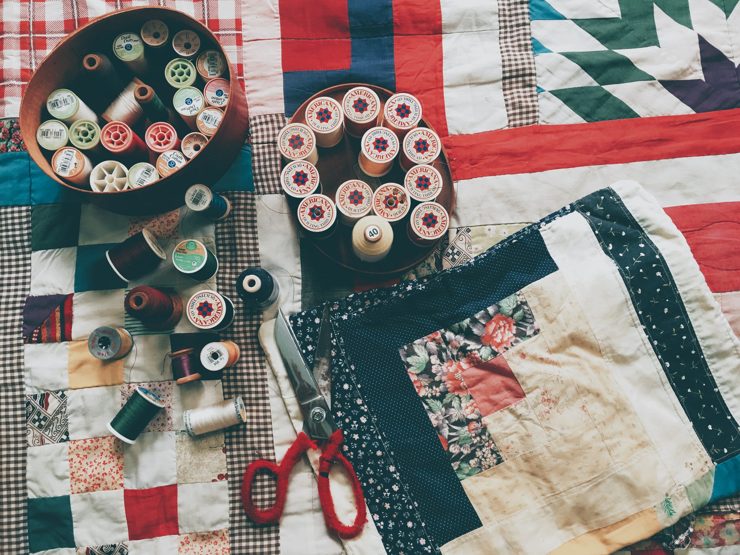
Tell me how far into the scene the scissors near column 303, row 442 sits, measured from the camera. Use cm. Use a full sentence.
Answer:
From the viewpoint of this photo, the scissors near column 303, row 442 is 53.0 cm away.
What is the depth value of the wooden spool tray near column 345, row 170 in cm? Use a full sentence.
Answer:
Along the camera's viewing axis, the wooden spool tray near column 345, row 170 is 55.3 cm out.
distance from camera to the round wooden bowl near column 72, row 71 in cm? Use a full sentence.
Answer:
From where the picture was taken, the round wooden bowl near column 72, row 71 is about 52.9 cm away.
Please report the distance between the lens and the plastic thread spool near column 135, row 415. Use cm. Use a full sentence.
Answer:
From where the picture was taken, the plastic thread spool near column 135, row 415 is about 52.2 cm away.
